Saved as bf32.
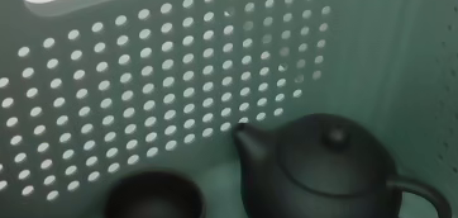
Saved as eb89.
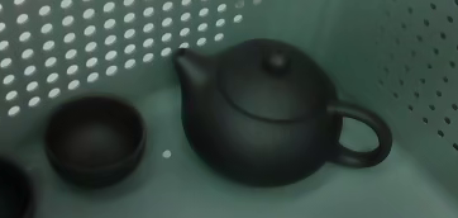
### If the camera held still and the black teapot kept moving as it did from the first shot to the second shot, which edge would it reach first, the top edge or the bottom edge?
the top edge

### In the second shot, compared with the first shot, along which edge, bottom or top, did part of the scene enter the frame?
bottom

